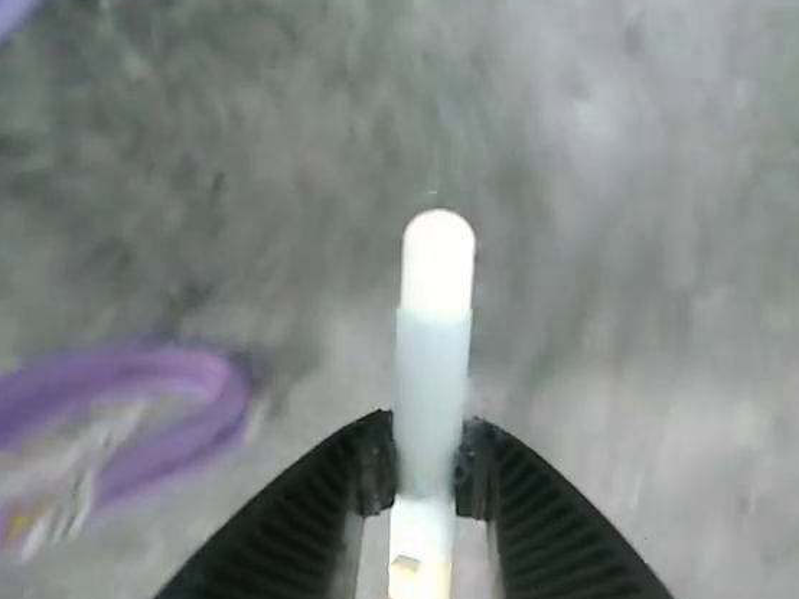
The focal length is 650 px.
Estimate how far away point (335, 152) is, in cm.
12.6
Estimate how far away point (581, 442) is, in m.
0.16
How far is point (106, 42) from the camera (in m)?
0.12
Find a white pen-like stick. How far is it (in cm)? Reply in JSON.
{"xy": [439, 241], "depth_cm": 10.6}
